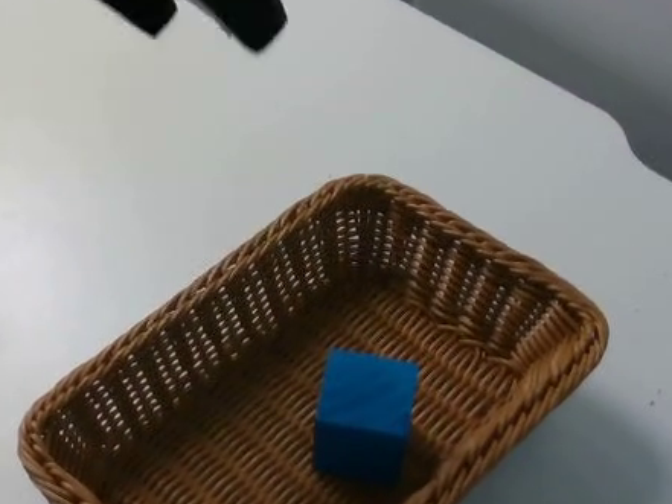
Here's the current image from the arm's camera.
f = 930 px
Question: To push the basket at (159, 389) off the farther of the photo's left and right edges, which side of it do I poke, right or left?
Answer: left

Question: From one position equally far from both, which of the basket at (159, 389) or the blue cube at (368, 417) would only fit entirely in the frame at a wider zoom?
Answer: the basket

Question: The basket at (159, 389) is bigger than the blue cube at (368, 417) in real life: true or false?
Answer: true

